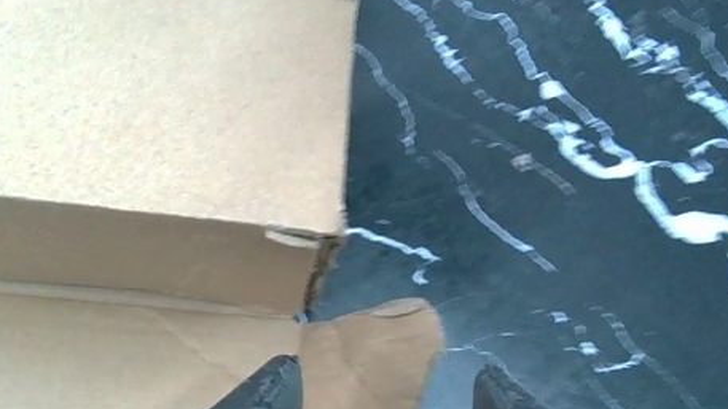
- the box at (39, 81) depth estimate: 14 cm
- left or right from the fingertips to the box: Left
